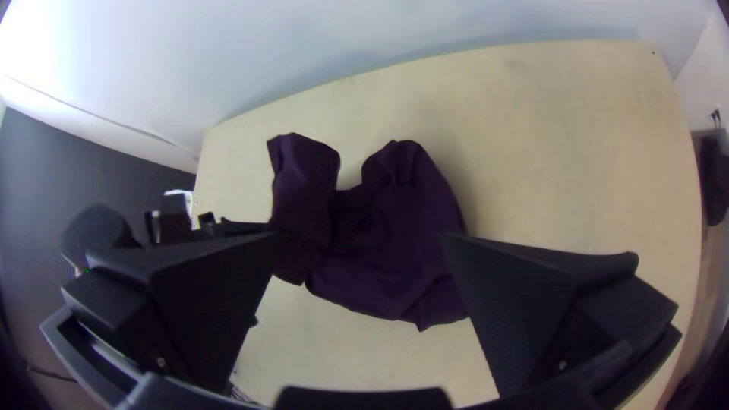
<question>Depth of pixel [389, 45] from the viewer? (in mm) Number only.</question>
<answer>437</answer>
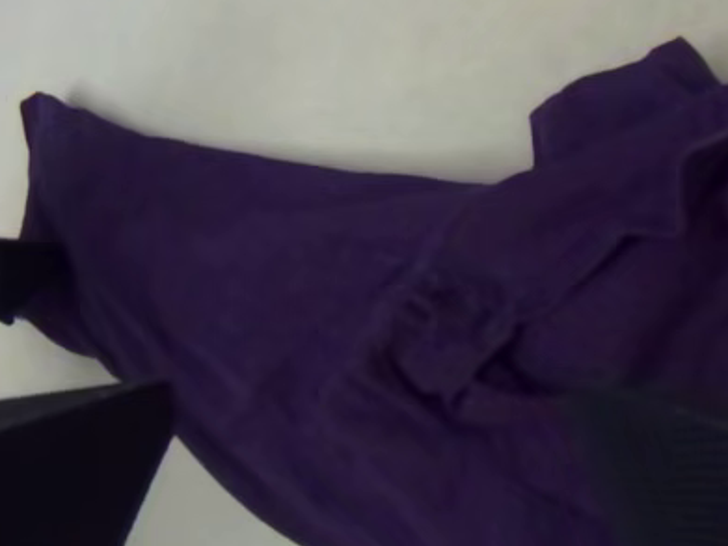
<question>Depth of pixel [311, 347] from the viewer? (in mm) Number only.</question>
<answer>293</answer>
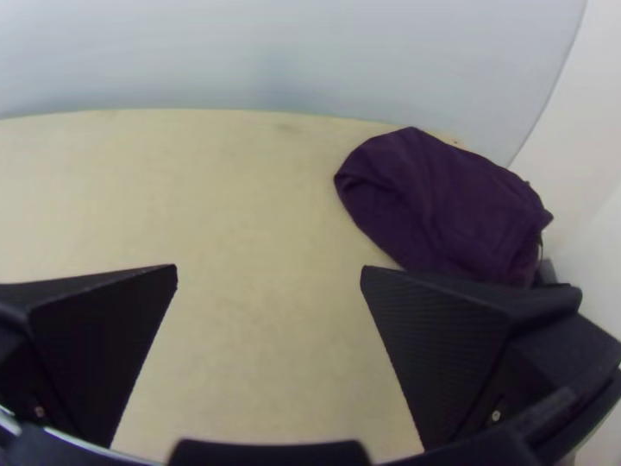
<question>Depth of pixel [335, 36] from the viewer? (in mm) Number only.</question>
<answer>371</answer>
